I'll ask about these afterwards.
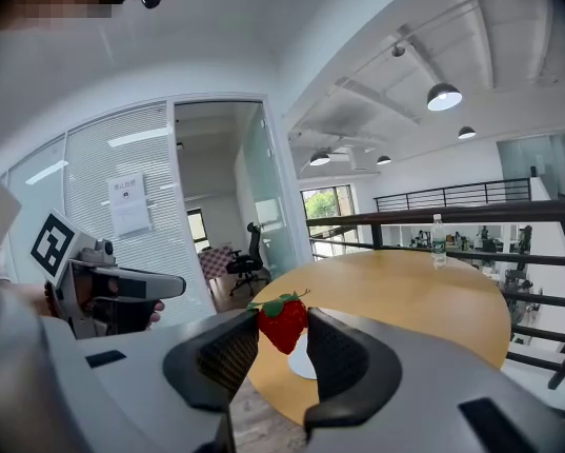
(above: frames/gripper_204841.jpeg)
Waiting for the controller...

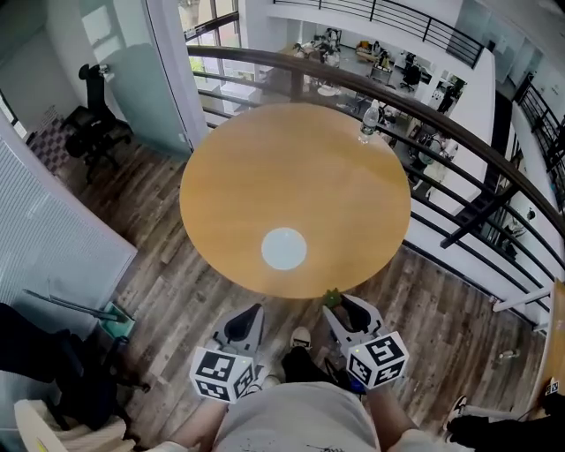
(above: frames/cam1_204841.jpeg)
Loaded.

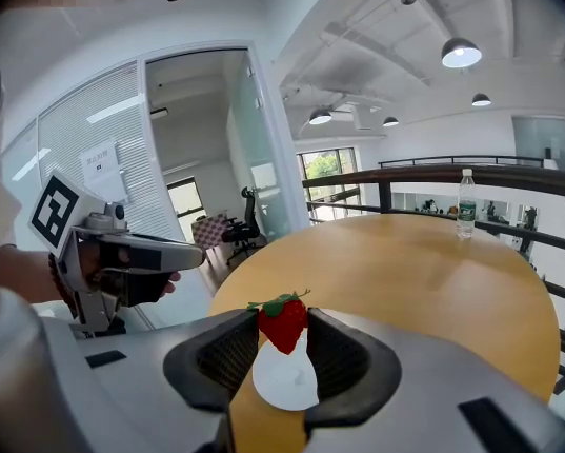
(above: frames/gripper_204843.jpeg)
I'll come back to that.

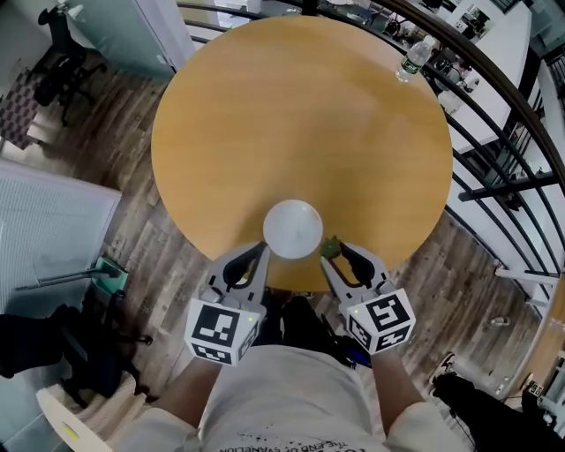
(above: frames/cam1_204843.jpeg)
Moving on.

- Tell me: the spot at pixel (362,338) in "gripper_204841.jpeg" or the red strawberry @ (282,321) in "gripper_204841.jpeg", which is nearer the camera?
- Out of the spot at pixel (362,338) in "gripper_204841.jpeg" and the red strawberry @ (282,321) in "gripper_204841.jpeg", closest to the camera is the spot at pixel (362,338) in "gripper_204841.jpeg".
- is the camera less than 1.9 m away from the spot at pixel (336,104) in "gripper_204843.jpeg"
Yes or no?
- no
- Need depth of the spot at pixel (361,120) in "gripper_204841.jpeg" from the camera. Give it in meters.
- The camera is separated from the spot at pixel (361,120) in "gripper_204841.jpeg" by 4.28 m.
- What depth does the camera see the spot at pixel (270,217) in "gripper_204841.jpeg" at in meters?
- The spot at pixel (270,217) in "gripper_204841.jpeg" is at a depth of 2.01 m.
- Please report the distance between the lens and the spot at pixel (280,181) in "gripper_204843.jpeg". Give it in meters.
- The depth of the spot at pixel (280,181) in "gripper_204843.jpeg" is 1.33 m.
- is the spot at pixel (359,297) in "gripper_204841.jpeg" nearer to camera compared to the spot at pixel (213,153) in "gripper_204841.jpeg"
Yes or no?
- yes
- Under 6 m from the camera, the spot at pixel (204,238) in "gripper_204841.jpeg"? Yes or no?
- yes
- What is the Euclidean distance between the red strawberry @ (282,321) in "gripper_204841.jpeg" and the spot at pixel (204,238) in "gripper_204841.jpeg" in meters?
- The straight-line distance between the red strawberry @ (282,321) in "gripper_204841.jpeg" and the spot at pixel (204,238) in "gripper_204841.jpeg" is 4.56 m.
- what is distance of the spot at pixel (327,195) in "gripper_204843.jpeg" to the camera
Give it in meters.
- The spot at pixel (327,195) in "gripper_204843.jpeg" has a depth from the camera of 5.93 m.
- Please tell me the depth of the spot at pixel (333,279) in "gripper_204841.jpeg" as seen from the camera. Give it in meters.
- The spot at pixel (333,279) in "gripper_204841.jpeg" lies at roughly 0.75 m from the camera.
